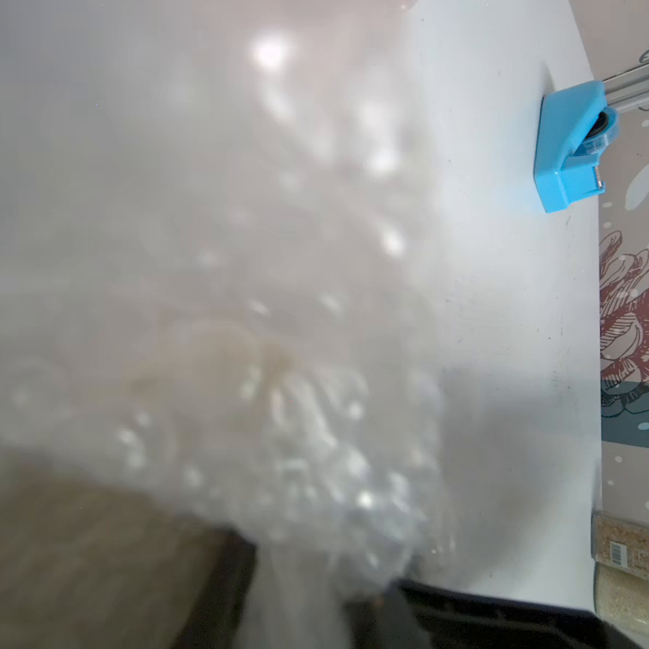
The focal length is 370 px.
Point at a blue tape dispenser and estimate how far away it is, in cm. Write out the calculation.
Position in the image: (577, 116)
Edge pixels: (570, 204), (584, 83)
Size in the image = √((584 − 570)² + (204 − 83)²) = 122 px
Physical size ≈ 10.1 cm
Depth = focal length × physical size ÷ size in the image = 370 × 10.1 ÷ 122 = 30.6 cm
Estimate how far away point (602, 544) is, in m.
0.415
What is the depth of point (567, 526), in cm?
34.8
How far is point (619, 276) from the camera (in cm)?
57.1
